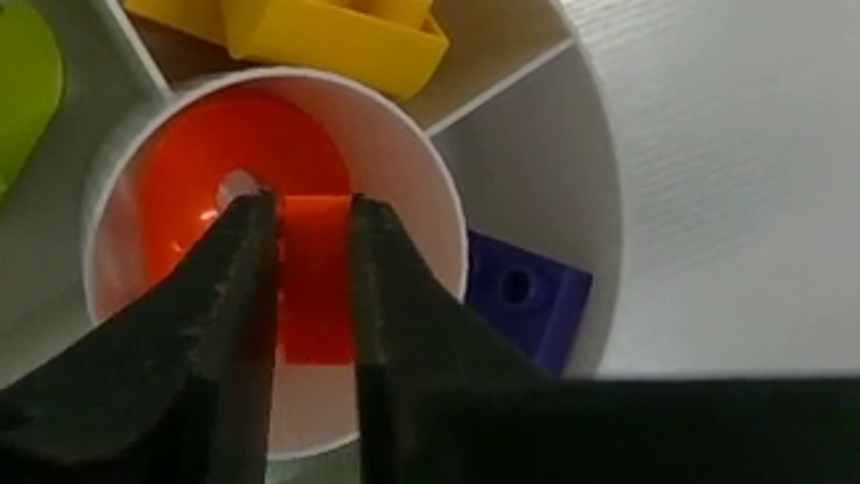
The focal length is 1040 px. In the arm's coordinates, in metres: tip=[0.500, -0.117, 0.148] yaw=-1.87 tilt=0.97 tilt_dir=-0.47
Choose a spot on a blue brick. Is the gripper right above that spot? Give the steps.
Blue brick: at (522, 292)
Spot straight below the gripper: (312, 222)
Offset right in the picture ≈ 0.056 m
Offset up in the picture ≈ -0.018 m
Picture right, in the arm's axes = (cos(yaw), sin(yaw)) = (cos(-1.87), sin(-1.87)) = (-0.295, -0.956)
Picture up, in the arm's axes = (-sin(yaw), cos(yaw)) = (0.956, -0.295)
Move = offset right × picture right + offset up × picture up = 0.056 × (-0.295, -0.956) + (-0.018) × (0.956, -0.295) = (-0.034, -0.048) m
New position = tip + move = (0.500, -0.117) + (-0.034, -0.048) = (0.466, -0.165) m
Length of the move = √((-0.034)² + (-0.048)²) = 0.059 m
Lined up (within 0.02 m)? 0.059 ≥ 0.02, so no
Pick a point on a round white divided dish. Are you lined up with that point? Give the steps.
Round white divided dish: at (392, 160)
Spot straight below the gripper: (312, 222)
Offset right in the picture ≈ 0.020 m
Offset up in the picture ≈ 0.009 m
Picture right, in the arm's axes = (cos(yaw), sin(yaw)) = (cos(-1.87), sin(-1.87)) = (-0.295, -0.956)
Picture up, in the arm's axes = (-sin(yaw), cos(yaw)) = (0.956, -0.295)
Move = offset right × picture right + offset up × picture up = 0.020 × (-0.295, -0.956) + 0.009 × (0.956, -0.295) = (0.003, -0.022) m
New position = tip + move = (0.500, -0.117) + (0.003, -0.022) = (0.503, -0.139) m
Length of the move = √(0.003² + (-0.022)²) = 0.022 m
Lined up (within 0.02 m)? 0.022 ≥ 0.02, so no
